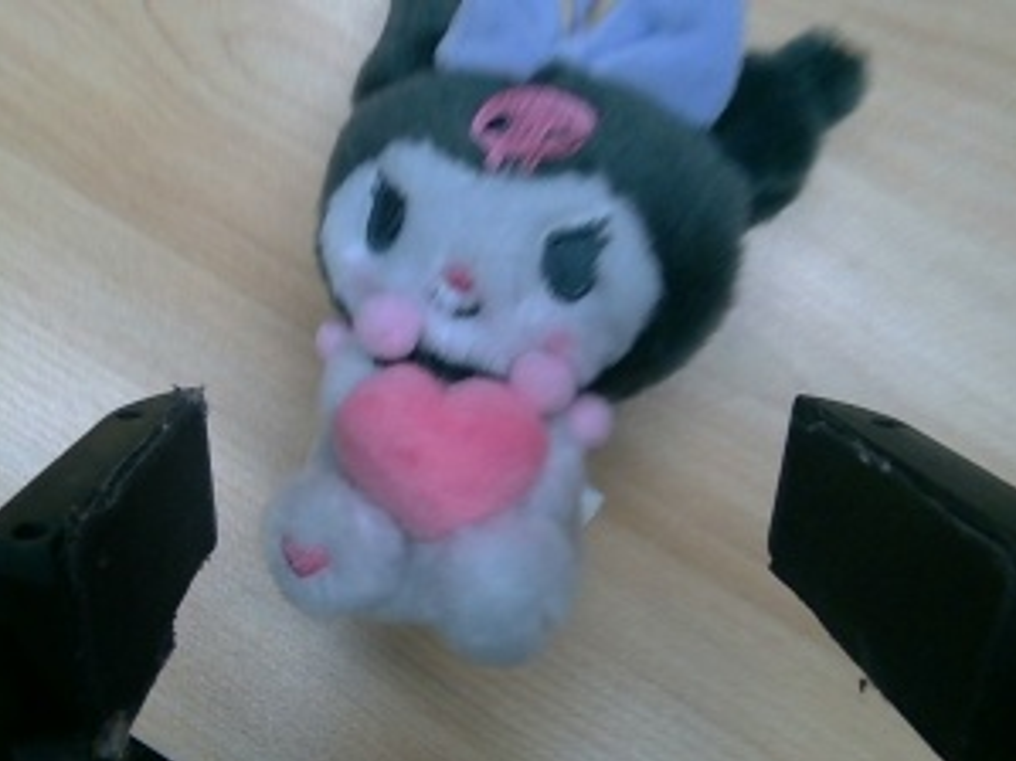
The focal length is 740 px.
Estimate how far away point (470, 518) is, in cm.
10.5
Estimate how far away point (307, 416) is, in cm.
15.9
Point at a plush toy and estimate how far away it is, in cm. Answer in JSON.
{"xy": [572, 144], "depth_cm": 11.0}
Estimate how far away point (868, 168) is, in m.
0.158
